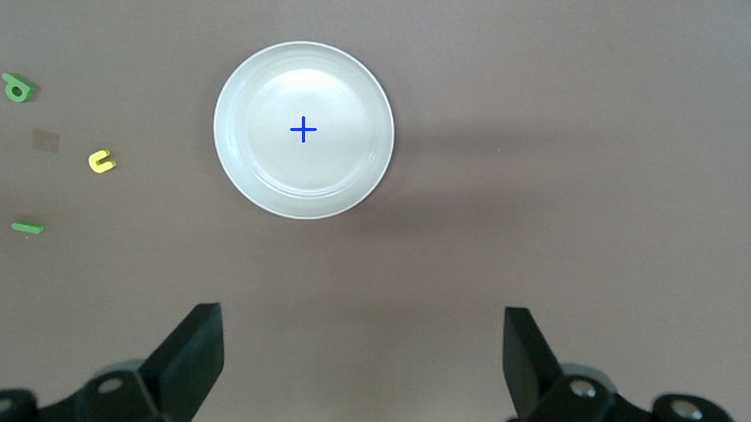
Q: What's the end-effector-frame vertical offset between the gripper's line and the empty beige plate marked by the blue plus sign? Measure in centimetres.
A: 3.1 centimetres up.
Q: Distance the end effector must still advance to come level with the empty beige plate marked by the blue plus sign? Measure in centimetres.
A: Approximately 38.8 centimetres.
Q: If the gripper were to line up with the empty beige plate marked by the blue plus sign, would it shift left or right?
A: Left.
